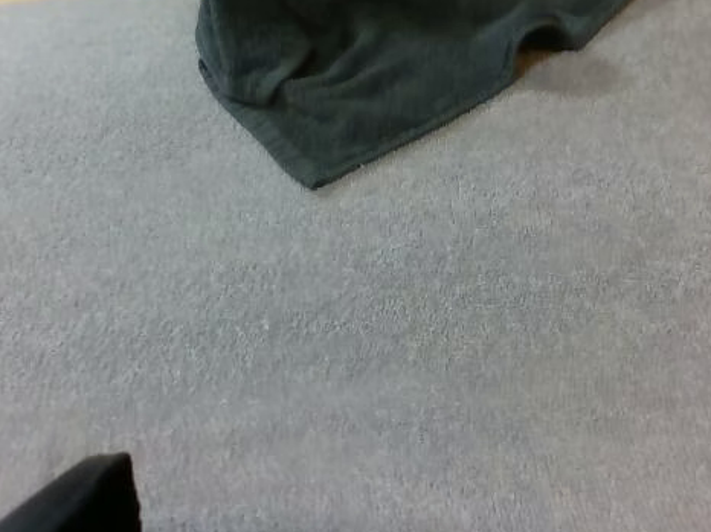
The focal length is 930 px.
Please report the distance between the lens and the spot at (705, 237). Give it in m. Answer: Close to 0.433 m.
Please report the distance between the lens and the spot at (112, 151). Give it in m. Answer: Close to 0.573 m.
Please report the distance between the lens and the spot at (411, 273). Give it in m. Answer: Close to 0.453 m.
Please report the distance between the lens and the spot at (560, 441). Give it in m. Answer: Close to 0.372 m.
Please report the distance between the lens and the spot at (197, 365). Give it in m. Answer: Close to 0.439 m.
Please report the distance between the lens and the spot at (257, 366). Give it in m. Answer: Close to 0.431 m.
